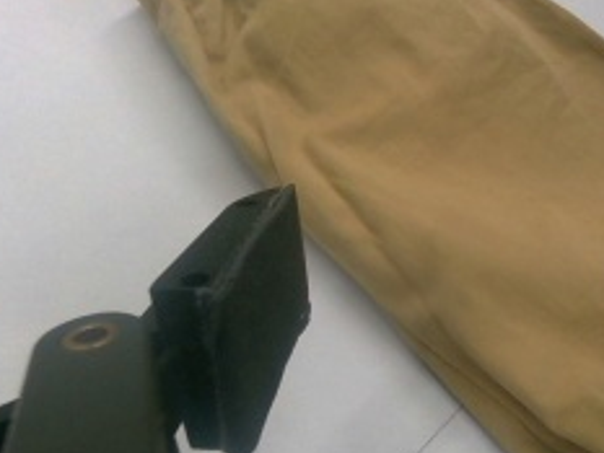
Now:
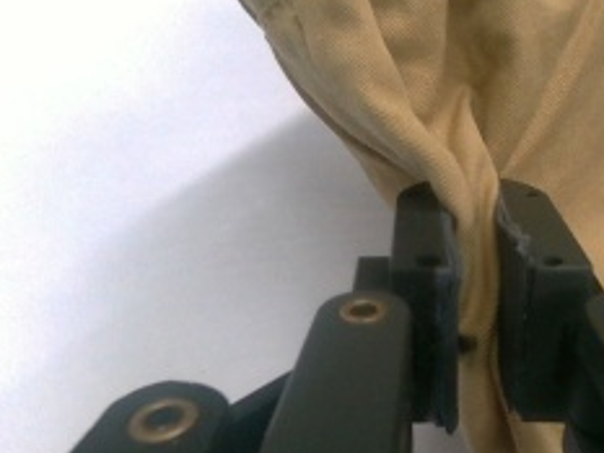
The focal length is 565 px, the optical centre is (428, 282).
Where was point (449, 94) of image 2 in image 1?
out of view
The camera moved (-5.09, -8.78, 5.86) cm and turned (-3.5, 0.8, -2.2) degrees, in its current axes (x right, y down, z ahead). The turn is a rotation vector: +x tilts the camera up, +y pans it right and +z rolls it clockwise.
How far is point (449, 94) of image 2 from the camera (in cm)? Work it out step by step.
Same point in image 1: out of view, so can't triangulate
Depth by eye ≈ 10.2 cm
